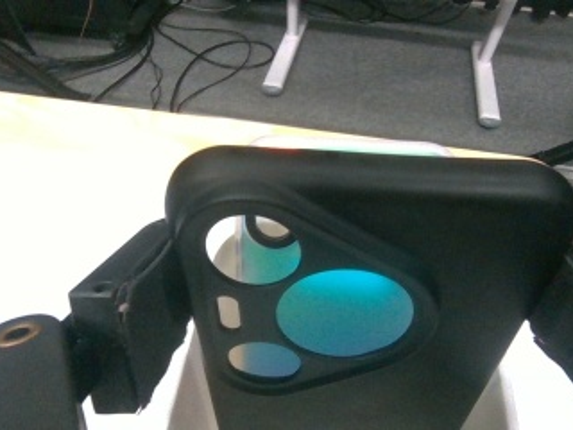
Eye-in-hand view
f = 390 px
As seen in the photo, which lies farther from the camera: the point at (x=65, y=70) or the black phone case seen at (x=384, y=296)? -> Looks like the point at (x=65, y=70).
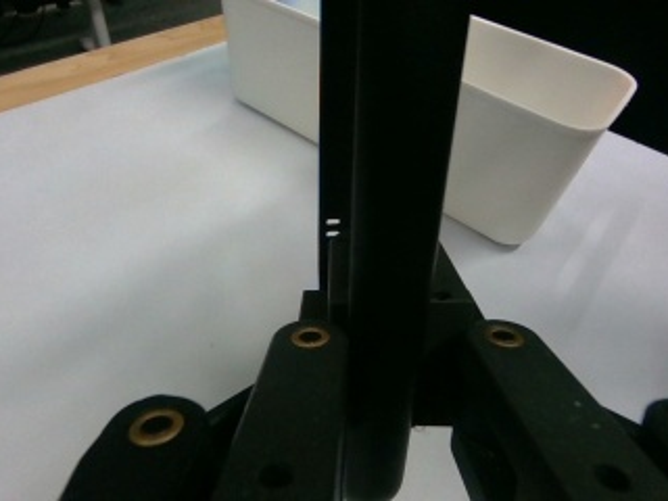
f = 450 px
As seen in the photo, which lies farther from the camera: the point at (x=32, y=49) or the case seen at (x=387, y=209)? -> Looks like the point at (x=32, y=49).
